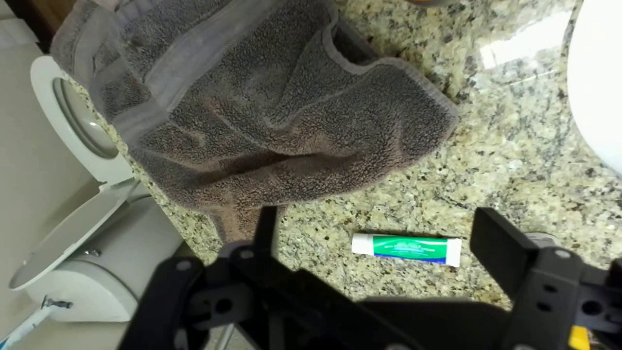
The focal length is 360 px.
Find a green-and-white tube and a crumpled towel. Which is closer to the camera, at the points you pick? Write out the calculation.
Green-and-white tube: pixel (408, 248), depth: about 40.5 cm
Crumpled towel: pixel (272, 88), depth: about 34.2 cm
Comparison: 34.2 < 40.5
Answer: crumpled towel
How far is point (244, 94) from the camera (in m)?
0.35
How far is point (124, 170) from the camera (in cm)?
124.5
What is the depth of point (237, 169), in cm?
40.6
